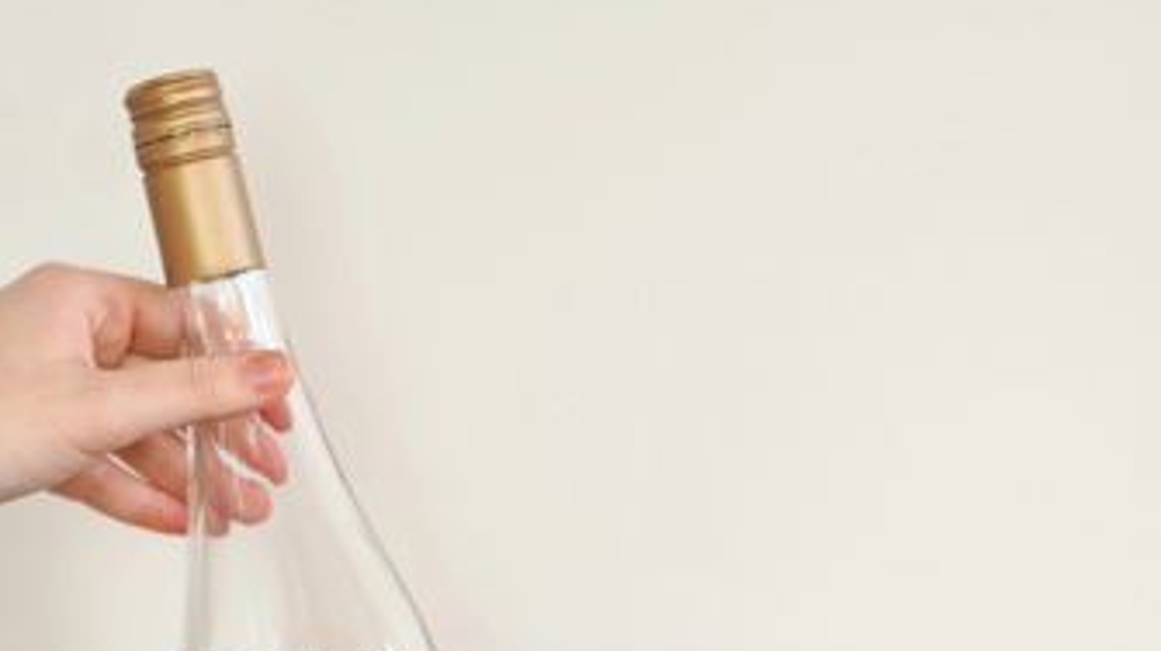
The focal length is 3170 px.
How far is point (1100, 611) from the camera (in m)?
1.055
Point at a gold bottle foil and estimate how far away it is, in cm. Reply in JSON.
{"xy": [192, 178], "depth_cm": 93.1}
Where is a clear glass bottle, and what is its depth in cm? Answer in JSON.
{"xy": [244, 514], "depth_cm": 101.2}
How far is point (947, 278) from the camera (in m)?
1.062
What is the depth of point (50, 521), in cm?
107.4
